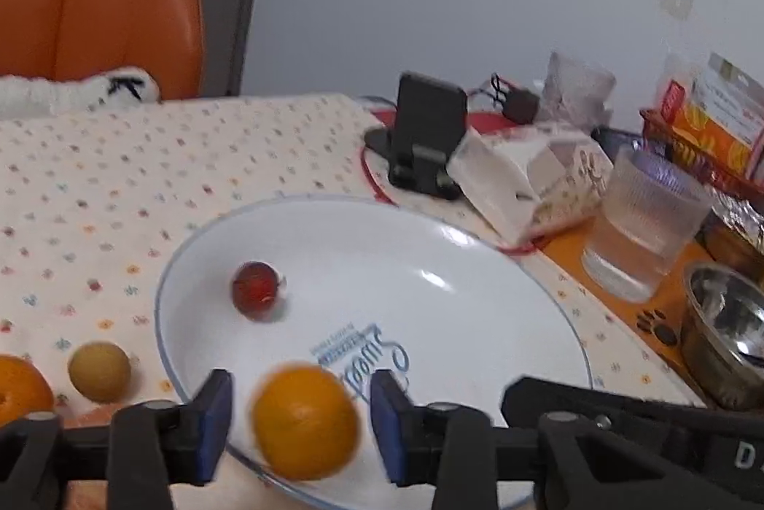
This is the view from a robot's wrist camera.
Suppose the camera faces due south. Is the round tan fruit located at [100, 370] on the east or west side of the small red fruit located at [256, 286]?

east

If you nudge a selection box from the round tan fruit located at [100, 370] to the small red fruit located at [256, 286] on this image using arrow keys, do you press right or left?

right

